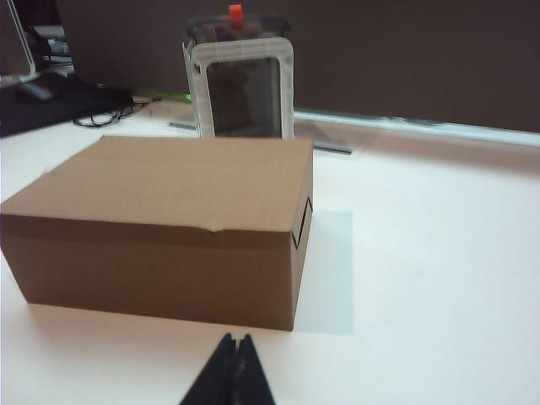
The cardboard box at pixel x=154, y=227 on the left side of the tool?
yep
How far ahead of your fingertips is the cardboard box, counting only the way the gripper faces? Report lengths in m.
Approx. 0.152 m.
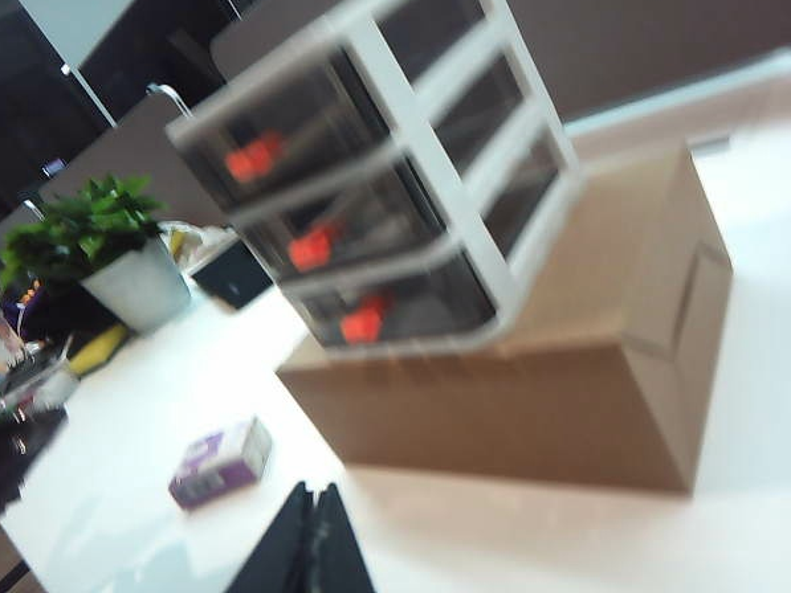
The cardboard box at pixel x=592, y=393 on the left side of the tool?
nope
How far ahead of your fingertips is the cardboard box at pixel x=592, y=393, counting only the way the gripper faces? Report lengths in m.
Approx. 0.142 m.
